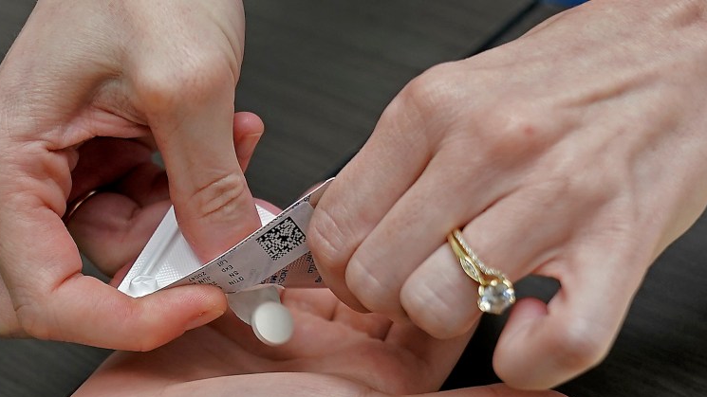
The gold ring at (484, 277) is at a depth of 0.316m.
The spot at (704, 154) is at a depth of 0.327m.
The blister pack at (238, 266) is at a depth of 0.371m.
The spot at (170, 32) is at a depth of 0.368m.
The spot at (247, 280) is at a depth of 0.379m.
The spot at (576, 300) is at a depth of 0.297m.
